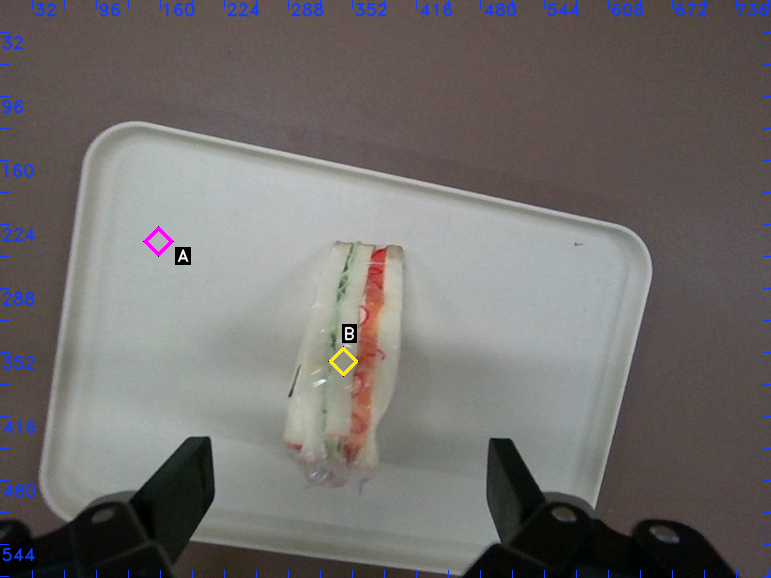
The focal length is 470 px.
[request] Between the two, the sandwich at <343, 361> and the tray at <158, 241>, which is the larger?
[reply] tray
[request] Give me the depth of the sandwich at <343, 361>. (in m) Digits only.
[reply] 0.251
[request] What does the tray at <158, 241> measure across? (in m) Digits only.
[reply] 0.269
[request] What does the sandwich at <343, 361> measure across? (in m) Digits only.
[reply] 0.058
